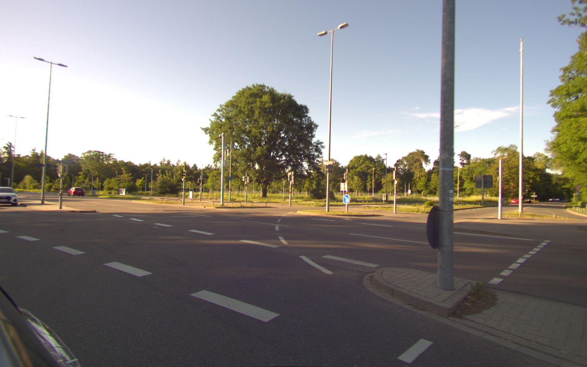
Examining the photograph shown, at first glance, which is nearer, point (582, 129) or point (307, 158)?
point (582, 129)

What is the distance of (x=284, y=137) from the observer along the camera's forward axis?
50480mm

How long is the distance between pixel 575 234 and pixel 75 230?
58.1ft

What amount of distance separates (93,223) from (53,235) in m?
3.31

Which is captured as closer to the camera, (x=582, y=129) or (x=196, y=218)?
(x=196, y=218)

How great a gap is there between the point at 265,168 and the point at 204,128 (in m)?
14.9

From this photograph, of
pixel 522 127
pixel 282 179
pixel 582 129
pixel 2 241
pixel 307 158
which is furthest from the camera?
pixel 282 179

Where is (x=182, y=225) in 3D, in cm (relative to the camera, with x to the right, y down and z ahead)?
(-433, 169, 1240)

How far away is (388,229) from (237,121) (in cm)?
4166

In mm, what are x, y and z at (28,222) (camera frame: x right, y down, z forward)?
(-11551, 1704, 13513)

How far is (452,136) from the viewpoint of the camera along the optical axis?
4.13 meters

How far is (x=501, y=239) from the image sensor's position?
9552 mm

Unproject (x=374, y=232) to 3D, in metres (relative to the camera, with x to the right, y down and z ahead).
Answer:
(3.00, 1.72, 10.73)

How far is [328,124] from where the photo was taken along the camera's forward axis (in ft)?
66.8

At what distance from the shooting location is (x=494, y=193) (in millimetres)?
77938

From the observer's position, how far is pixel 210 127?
5542 centimetres

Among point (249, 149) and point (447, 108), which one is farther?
point (249, 149)

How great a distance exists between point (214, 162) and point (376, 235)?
166ft

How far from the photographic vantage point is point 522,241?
30.1 feet

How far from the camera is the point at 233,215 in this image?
17530 millimetres

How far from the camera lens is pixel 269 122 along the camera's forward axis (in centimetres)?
5182

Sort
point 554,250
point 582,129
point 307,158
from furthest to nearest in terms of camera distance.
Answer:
point 307,158 > point 582,129 > point 554,250

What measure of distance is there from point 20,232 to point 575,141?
49.2 meters
